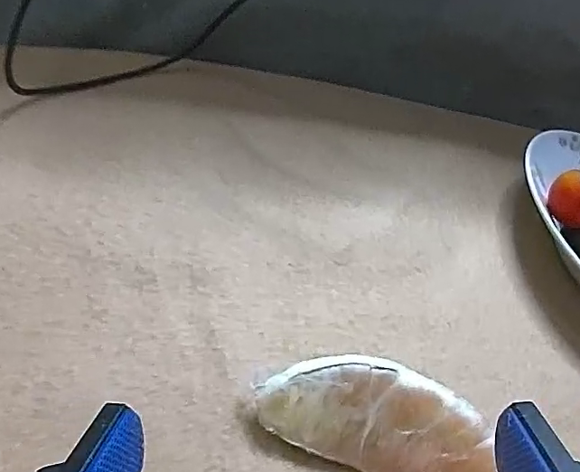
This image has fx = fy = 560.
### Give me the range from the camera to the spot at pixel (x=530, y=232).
About 285 mm.

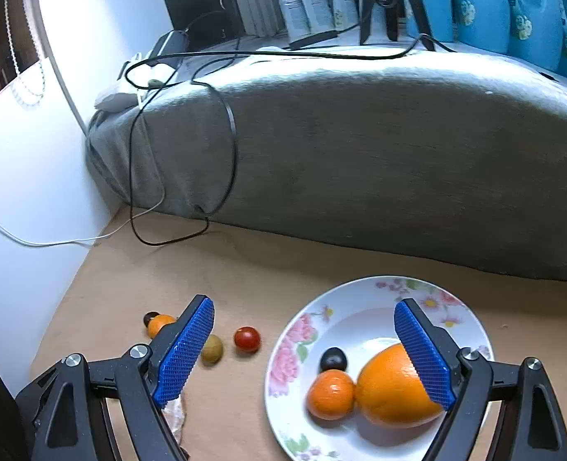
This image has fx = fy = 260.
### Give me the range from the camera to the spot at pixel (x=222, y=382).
About 206 mm.

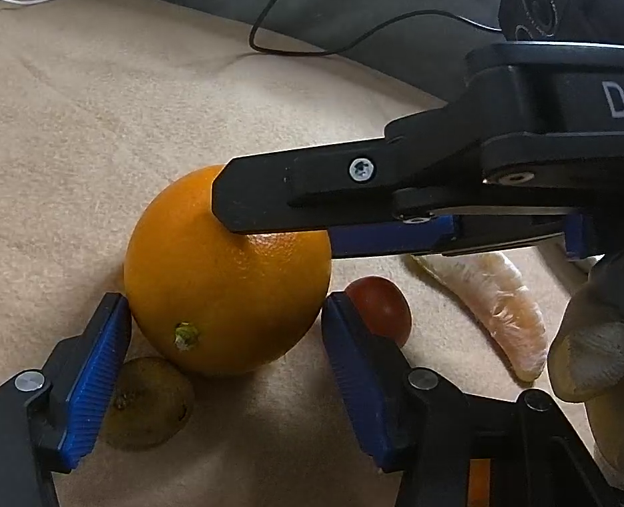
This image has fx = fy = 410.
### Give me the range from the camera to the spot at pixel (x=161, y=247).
About 103 mm.

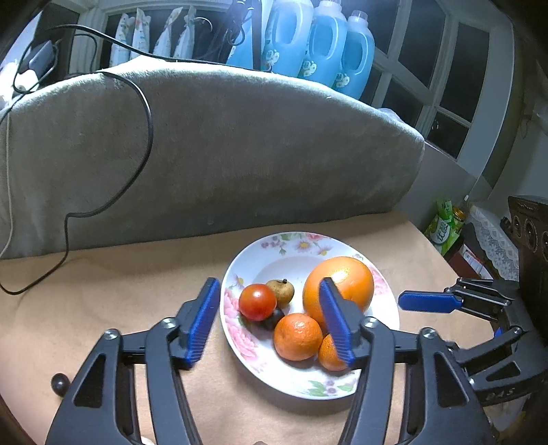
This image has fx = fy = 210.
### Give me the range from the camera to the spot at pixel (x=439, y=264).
About 289 mm.

